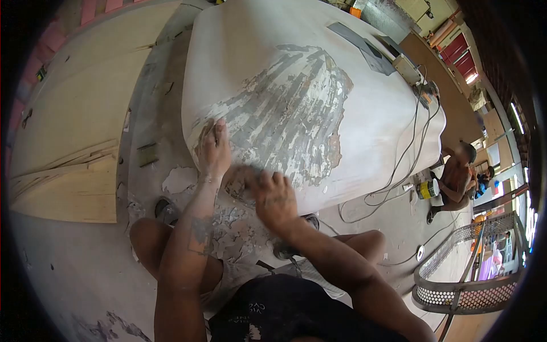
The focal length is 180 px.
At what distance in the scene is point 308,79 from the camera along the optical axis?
0.363 meters

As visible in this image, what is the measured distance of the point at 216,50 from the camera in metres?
0.493

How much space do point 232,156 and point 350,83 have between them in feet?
1.196

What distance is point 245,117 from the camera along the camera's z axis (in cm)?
44.6

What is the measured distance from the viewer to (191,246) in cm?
25.4

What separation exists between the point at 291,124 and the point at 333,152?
6.42 inches

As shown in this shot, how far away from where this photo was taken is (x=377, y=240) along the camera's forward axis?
1.497ft

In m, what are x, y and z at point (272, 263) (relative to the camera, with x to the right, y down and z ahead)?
(-0.012, 0.443, 0.734)

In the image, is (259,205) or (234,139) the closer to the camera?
(259,205)

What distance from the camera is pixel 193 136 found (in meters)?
0.457

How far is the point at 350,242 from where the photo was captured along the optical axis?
1.596 ft

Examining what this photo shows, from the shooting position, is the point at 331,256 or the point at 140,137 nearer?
the point at 331,256

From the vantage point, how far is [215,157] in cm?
33.7

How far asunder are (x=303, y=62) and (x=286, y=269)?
0.593 m

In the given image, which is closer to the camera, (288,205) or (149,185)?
(288,205)

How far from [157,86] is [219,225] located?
3.053ft

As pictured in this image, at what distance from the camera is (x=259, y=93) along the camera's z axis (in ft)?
1.360

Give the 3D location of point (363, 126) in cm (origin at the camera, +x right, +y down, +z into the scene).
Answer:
(27.2, -12.9, 47.5)

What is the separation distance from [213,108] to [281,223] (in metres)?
0.346

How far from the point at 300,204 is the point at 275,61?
0.384 m

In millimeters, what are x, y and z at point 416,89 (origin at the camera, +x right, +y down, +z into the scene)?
(700, -389, 583)

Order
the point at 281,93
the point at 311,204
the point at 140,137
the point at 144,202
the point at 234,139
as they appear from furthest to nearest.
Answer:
1. the point at 140,137
2. the point at 144,202
3. the point at 311,204
4. the point at 234,139
5. the point at 281,93

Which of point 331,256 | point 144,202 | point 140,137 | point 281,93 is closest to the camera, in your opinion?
point 331,256
